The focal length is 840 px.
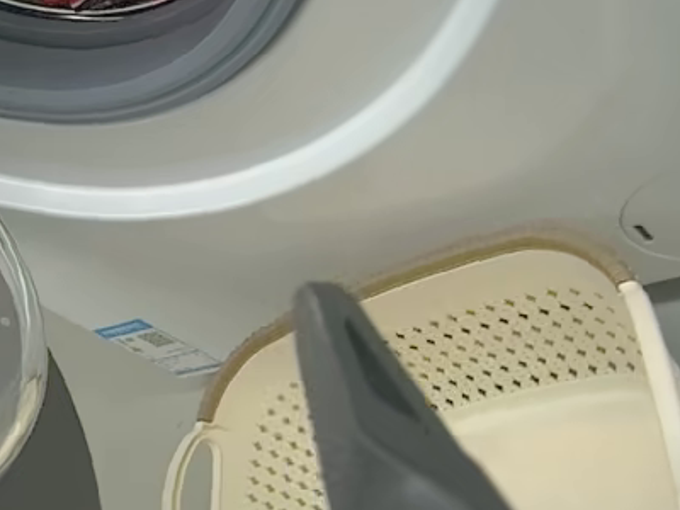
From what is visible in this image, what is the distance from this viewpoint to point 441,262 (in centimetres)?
50.8

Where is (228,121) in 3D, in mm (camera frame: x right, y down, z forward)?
(-62, -76, 469)

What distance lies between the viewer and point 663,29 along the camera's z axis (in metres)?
0.391

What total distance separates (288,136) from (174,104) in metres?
0.065

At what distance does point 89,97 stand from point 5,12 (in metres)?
0.101

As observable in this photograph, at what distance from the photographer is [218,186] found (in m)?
0.505

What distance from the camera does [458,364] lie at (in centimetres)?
56.6

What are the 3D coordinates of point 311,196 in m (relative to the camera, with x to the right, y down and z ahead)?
(-0.017, -0.035, 0.486)

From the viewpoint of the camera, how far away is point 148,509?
73.0cm

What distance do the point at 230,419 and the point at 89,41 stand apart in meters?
0.260

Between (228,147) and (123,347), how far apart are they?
10.03 inches

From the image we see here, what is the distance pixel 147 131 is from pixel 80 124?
0.040 m

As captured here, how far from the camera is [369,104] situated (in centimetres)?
44.7

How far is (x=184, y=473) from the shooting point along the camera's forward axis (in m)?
0.532

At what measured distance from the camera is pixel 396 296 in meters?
0.522

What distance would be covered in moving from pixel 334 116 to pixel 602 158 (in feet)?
0.424

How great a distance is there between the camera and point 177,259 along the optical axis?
0.555m

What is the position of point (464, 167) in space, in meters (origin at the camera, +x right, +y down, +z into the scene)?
(0.059, -0.046, 0.463)
